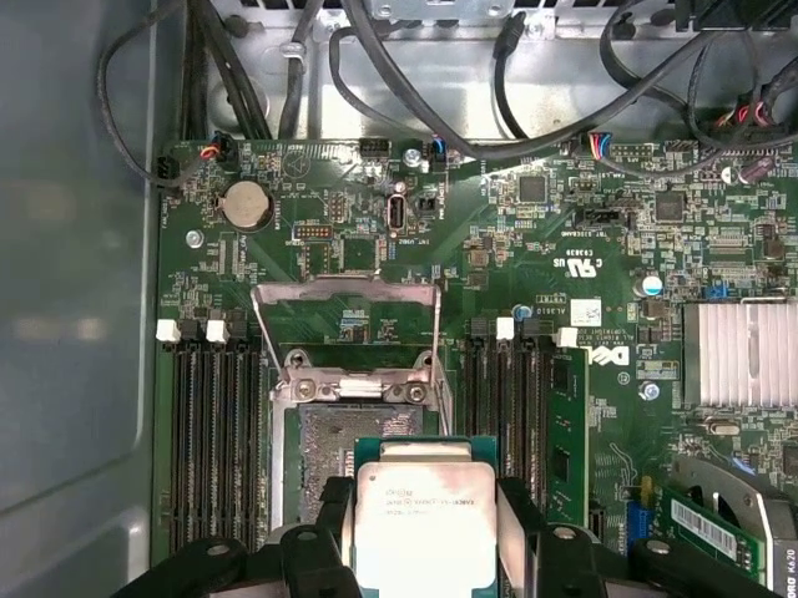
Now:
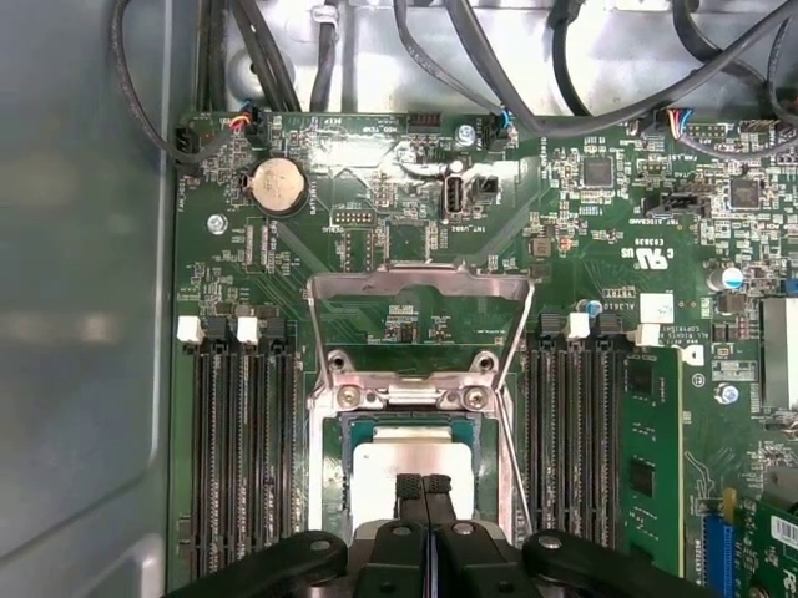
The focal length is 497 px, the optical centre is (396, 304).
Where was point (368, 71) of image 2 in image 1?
[331, 100]
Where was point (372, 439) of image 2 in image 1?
[326, 427]
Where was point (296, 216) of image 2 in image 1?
[262, 231]
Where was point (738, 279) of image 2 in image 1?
[657, 287]
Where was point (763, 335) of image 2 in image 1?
[684, 338]
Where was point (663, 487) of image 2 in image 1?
[575, 473]
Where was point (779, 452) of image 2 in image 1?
[698, 445]
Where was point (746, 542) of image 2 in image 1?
[655, 524]
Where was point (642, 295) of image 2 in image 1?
[572, 301]
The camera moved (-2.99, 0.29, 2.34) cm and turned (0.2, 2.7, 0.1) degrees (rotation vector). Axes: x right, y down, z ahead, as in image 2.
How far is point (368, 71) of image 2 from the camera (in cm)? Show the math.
Match in image 1: (331, 100)
Lens distortion: small
With the camera's turn undone = (331, 100) rotated by (-0.2, -2.7, -0.1) degrees = (307, 101)
Disparity in x = 307 - 368 = -61 px
Pixels from centre = 307 - 396 = -89 px
Depth = (focal length · move right - pixels from centre · move ahead) / disparity = (497 · (-2.99) - (-89) · 2.34) / (-61) = (-1486.03 - (-208.26)) / (-61) = -1277.77 / (-61) = 20.9 cm
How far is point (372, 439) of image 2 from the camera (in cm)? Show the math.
Match in image 1: (326, 427)
Lens distortion: small
With the camera's turn undone = (326, 427) rotated by (-0.2, -2.7, -0.1) degrees = (302, 430)
Disparity in x = 302 - 372 = -70 px
Pixels from centre = 302 - 396 = -94 px
Depth = (focal length · move right - pixels from centre · move ahead) / disparity = (497 · (-2.99) - (-94) · 2.34) / (-70) = (-1486.03 - (-219.96)) / (-70) = -1266.07 / (-70) = 18.1 cm
